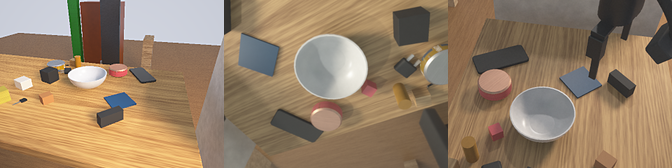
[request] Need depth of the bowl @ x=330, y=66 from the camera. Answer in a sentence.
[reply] That's 43.2 cm.
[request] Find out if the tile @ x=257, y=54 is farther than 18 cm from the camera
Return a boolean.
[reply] True
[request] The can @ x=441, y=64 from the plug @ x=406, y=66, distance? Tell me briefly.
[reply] Roughly 6.6 cm.
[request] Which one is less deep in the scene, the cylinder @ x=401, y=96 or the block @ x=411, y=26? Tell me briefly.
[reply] Looks like the block.
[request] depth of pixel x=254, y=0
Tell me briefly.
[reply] Depth: 36.5 cm.
